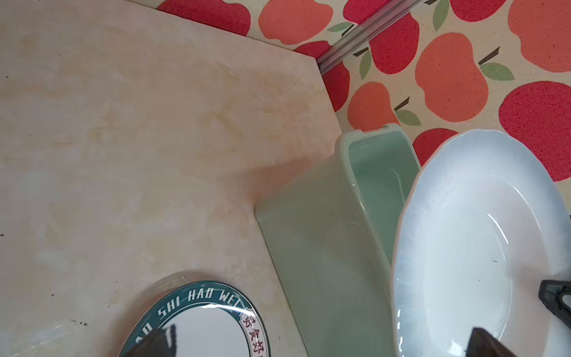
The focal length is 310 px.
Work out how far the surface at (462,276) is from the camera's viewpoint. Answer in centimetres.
Its depth is about 22.3 centimetres.

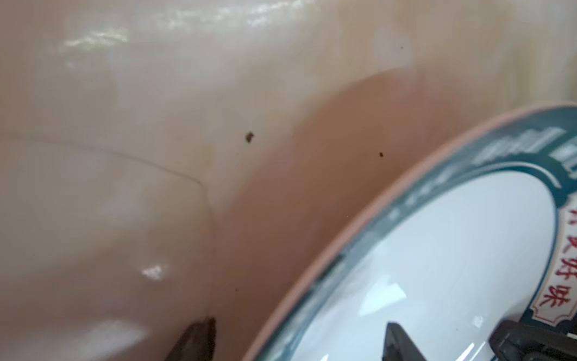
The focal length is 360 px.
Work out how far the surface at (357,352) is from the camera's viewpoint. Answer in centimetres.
Its depth is about 13.9 centimetres.

